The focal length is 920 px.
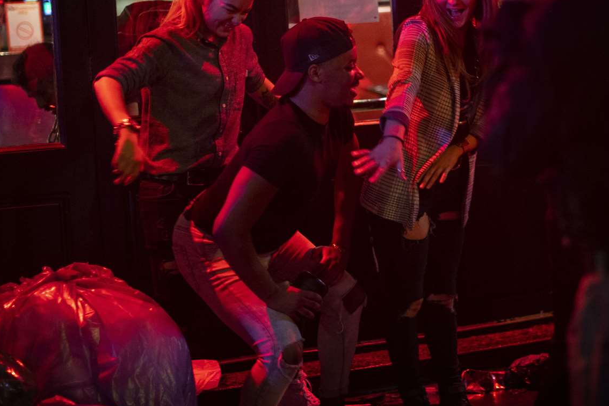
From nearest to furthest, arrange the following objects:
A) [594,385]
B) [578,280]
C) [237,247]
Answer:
1. [594,385]
2. [578,280]
3. [237,247]

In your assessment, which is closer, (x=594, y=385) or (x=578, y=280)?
(x=594, y=385)

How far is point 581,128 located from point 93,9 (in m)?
3.39

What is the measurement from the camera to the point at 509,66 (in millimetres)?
1955

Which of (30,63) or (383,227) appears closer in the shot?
(383,227)

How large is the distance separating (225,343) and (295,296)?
1.46 meters

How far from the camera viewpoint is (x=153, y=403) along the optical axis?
3491mm

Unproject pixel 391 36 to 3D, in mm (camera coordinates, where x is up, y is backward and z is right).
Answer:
(951, -5245, 499)

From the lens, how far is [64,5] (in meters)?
4.61

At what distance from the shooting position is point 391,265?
402cm

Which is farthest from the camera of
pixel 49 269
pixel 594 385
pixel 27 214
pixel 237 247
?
pixel 27 214

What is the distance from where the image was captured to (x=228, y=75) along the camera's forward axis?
13.8ft

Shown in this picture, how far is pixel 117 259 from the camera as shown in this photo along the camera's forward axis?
187 inches

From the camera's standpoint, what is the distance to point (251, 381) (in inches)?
143

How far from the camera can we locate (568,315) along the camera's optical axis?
9.35ft

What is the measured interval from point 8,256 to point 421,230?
2.07m

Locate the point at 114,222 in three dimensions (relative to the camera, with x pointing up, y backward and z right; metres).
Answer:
(-0.10, -4.74, -0.97)

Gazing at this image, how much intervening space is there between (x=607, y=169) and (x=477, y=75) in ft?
7.86

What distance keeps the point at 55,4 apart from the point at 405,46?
5.99 ft

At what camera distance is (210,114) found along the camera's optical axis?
422cm

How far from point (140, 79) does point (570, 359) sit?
260 cm

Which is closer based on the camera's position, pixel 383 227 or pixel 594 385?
pixel 594 385

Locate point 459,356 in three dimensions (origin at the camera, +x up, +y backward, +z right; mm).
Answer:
(-816, -4869, 821)
